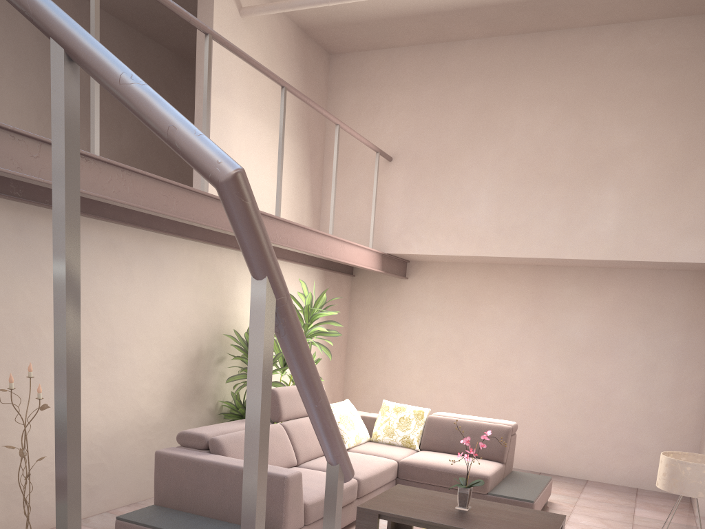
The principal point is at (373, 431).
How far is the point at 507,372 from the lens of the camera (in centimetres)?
698

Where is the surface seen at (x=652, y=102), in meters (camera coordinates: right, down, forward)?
(2.45, -2.88, 5.48)

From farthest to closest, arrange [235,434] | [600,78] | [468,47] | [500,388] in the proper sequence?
[500,388] → [468,47] → [600,78] → [235,434]

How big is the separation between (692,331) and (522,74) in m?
2.97

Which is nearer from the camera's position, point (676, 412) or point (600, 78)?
point (600, 78)

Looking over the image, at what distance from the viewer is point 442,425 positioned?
571cm

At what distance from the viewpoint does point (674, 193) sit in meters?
5.50

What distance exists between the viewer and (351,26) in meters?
5.96

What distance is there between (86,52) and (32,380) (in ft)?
11.0

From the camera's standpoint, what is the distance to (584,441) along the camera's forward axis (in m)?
6.73

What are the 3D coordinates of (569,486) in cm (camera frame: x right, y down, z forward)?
(201, 57, 641)

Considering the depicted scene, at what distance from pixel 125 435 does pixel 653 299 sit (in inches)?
202

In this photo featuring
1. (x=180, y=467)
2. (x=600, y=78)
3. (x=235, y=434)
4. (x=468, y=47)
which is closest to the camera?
(x=180, y=467)

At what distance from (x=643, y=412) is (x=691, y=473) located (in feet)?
9.73

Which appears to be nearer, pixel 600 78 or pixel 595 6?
pixel 595 6

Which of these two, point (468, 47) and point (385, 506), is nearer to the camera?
point (385, 506)

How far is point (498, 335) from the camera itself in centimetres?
696

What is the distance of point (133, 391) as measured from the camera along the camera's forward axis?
4.62m

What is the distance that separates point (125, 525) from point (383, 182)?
456 centimetres

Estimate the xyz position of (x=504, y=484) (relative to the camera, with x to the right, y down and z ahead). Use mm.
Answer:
(1112, 453, 5311)

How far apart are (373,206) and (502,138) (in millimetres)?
1399

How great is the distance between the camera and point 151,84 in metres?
6.68

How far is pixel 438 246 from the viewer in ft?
21.1
